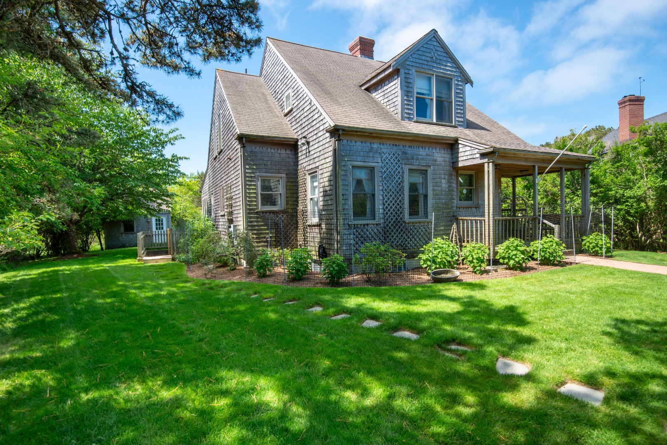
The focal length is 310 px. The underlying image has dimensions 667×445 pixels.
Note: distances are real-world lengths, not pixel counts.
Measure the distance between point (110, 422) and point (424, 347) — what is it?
3110mm

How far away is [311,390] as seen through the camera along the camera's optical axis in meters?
2.83

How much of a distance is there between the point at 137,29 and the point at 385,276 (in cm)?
765

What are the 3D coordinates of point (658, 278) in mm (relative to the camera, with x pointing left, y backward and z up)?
(-7114, -6762, -1221)

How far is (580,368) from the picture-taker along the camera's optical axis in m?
3.09

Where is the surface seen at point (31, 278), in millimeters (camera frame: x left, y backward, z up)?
(9540, -9773, -1765)

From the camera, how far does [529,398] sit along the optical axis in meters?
2.65

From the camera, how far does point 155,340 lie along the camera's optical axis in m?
4.15

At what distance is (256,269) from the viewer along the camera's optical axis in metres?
8.70

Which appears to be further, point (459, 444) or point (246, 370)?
point (246, 370)

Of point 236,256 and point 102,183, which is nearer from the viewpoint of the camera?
point 236,256

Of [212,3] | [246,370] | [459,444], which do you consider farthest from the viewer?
[212,3]

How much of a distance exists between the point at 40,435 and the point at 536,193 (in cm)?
1173

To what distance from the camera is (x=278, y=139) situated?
10.8 metres

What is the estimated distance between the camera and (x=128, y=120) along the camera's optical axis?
17203 millimetres

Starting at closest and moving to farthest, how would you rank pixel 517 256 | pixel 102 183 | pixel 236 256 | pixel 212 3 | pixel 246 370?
pixel 246 370, pixel 212 3, pixel 517 256, pixel 236 256, pixel 102 183

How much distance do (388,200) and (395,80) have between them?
442 cm

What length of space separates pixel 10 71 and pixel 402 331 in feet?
25.0

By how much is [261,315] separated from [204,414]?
8.33 ft

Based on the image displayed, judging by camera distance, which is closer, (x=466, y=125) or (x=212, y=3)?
(x=212, y=3)

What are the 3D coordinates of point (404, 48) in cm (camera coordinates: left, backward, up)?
(-250, -1089, 612)

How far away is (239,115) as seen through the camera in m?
11.2

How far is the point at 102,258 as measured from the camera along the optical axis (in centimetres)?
1542
